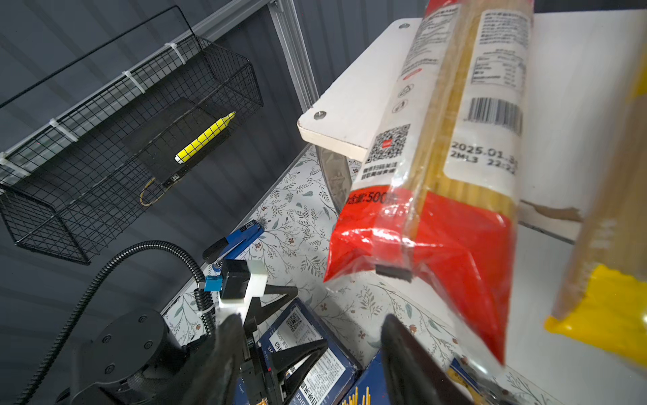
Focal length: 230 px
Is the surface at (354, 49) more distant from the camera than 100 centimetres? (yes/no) no
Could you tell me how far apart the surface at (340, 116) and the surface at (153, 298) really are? approx. 65.0 centimetres
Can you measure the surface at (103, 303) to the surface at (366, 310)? approx. 56.6 centimetres
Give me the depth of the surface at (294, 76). approx. 65.9 centimetres
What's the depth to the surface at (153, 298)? approx. 57.9 centimetres
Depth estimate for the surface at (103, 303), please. approx. 50.0 centimetres
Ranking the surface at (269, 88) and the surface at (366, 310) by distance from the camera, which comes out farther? the surface at (269, 88)
